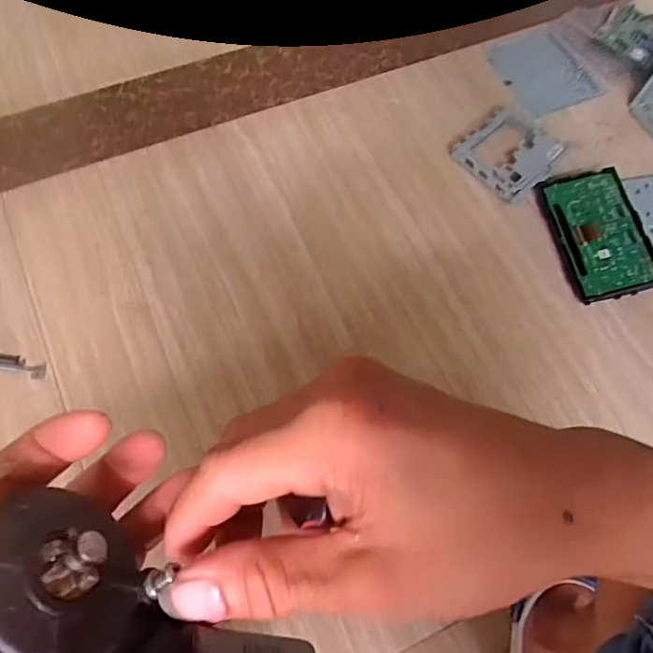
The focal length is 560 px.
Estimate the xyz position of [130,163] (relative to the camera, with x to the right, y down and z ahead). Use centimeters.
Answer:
(-30.5, -25.4, 87.3)

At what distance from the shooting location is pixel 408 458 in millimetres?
156

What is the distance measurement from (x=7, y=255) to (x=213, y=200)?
1.002ft

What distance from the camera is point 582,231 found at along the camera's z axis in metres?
0.801

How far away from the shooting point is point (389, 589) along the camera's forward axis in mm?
156

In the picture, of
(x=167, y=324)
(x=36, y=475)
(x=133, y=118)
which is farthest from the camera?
(x=133, y=118)

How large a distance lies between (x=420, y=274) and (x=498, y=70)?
0.408m

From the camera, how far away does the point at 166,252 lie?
808 mm

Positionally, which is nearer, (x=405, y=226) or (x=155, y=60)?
(x=405, y=226)

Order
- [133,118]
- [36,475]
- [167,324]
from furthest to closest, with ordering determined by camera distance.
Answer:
[133,118] > [167,324] > [36,475]

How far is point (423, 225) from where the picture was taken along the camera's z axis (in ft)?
2.756

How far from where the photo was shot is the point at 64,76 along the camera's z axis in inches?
37.05

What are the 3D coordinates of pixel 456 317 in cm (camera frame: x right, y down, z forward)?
(17.9, -1.2, 77.3)

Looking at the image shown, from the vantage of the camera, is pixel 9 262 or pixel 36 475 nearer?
pixel 36 475

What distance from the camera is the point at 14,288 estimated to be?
0.785 meters

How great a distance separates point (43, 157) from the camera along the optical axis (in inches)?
34.67

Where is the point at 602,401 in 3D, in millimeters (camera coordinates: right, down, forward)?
(359, 98, 729)

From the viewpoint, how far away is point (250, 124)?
89.7cm

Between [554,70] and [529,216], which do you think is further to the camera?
[554,70]

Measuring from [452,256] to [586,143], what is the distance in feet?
0.959

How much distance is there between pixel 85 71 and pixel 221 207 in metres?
0.366

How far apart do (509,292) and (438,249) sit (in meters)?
0.119

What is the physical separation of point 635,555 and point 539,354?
24.45 inches
